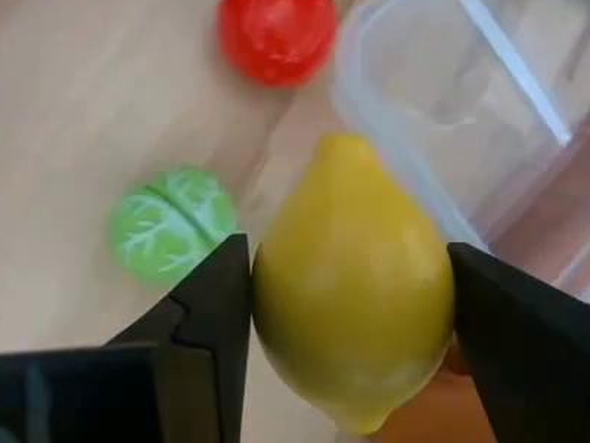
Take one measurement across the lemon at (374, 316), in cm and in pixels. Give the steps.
Real size ≈ 4.3 cm
Opposite edges: (279, 210), (431, 379)
Size in pixels = sqrt((431 - 279)^2 + (379 - 210)^2) = 227 px
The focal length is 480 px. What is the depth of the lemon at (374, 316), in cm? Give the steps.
Depth = focal length * real size / size in pixels = 480 * 4.3 / 227 = 9.1 cm
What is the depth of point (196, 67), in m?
0.230
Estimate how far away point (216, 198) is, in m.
0.198
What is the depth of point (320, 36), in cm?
20.9
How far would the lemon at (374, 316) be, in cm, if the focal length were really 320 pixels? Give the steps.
Depth = focal length * real size / size in pixels = 320 * 4.3 / 227 = 6.1 cm
